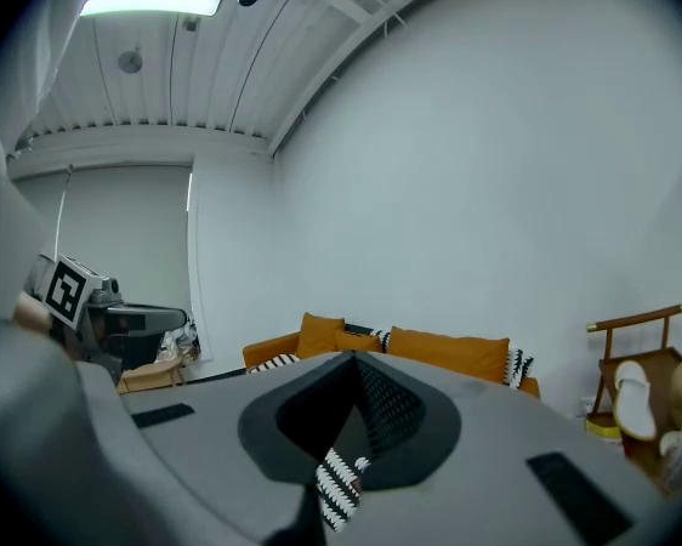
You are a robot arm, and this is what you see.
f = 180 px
**Question:** is the spot at pixel <351, 322> further away than 880 millimetres from cam
Reply YES or NO.
**Answer:** YES

**Question:** How much distance separates the camera from the spot at pixel <470, 242>? A rough figure will do. Say it as you would aloud.
**Answer:** six hundred sixty-eight millimetres

**Question:** I'd like the distance from the camera to the spot at pixel <403, 326>. A rough figure will do. Say it as you would aloud.
**Answer:** nine hundred seventy-one millimetres

